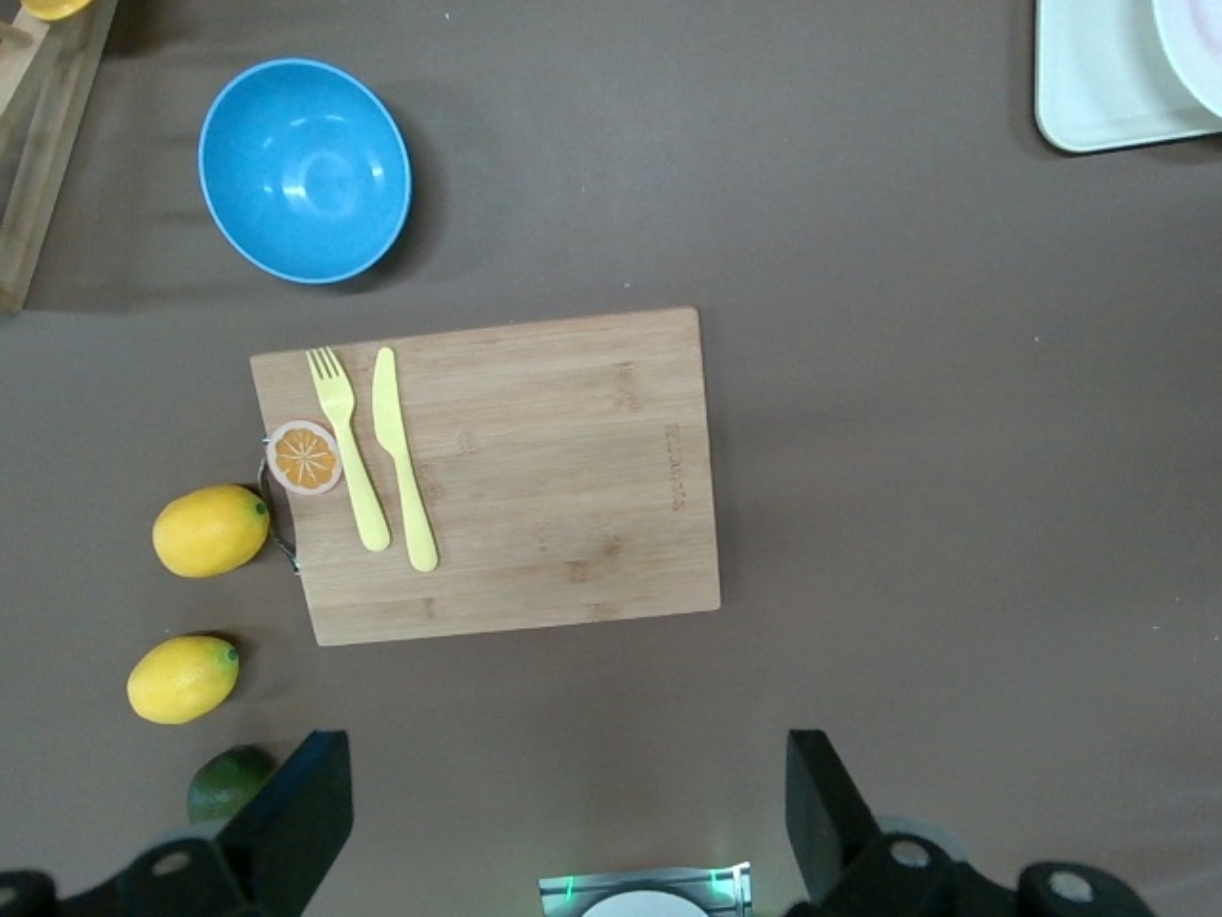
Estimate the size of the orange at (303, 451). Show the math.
Actual size ≈ 5.6 cm
Opposite edges: (303, 421), (303, 493)
Size in the image = 493 - 421 = 72 px
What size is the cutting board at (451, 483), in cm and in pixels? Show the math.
Actual size ≈ 32.2 cm
Opposite edges: (289, 499), (709, 458)
Size in the image = √((709 - 289)² + (499 - 458)²) = 422 px
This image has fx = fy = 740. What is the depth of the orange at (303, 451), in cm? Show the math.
Depth = focal length · actual size / size in the image = 740 · 5.6 / 72 = 57.6 cm
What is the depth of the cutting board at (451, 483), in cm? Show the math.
Depth = focal length · actual size / size in the image = 740 · 32.2 / 422 = 56.5 cm
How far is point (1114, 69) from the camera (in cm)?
49.8
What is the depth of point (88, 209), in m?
0.525
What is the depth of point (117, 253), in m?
0.533
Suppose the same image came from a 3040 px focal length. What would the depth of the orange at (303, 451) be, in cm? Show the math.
Depth = focal length · actual size / size in the image = 3040 · 5.6 / 72 = 236.4 cm
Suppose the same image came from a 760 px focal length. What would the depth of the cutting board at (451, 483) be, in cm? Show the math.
Depth = focal length · actual size / size in the image = 760 · 32.2 / 422 = 58.0 cm
